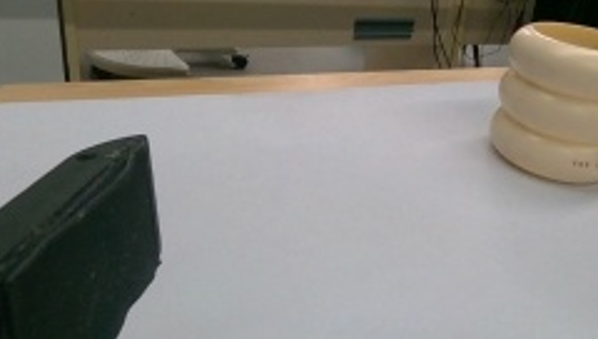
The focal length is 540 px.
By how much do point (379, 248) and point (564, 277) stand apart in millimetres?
102

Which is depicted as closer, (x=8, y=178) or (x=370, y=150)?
(x=8, y=178)

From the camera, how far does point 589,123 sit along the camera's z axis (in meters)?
0.349

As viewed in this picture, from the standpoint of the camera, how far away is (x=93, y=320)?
7.6cm

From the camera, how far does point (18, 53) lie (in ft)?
4.440

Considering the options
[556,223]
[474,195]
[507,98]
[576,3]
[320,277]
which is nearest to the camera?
[320,277]

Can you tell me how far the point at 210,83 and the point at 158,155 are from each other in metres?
0.192

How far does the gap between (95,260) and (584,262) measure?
298 millimetres

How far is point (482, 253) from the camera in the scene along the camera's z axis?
303mm

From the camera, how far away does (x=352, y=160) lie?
389 millimetres

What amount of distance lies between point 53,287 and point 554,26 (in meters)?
0.419

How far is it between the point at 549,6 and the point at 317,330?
1.521 m

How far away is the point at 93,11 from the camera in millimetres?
1392

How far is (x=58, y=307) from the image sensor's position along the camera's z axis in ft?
0.224

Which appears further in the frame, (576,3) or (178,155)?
(576,3)

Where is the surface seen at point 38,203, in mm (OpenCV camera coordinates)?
(-32, 4, 72)

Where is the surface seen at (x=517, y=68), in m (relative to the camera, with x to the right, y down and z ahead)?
(0.157, -0.072, 0.371)

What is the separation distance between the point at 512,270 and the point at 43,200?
0.884 feet

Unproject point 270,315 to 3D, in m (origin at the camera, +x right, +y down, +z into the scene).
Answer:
(-0.012, 0.065, 0.253)

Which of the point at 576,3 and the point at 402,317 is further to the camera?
the point at 576,3

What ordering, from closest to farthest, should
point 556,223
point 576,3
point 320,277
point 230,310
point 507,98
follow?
point 230,310
point 320,277
point 556,223
point 507,98
point 576,3

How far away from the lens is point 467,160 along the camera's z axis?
40.2cm

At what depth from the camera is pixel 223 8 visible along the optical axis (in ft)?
4.874
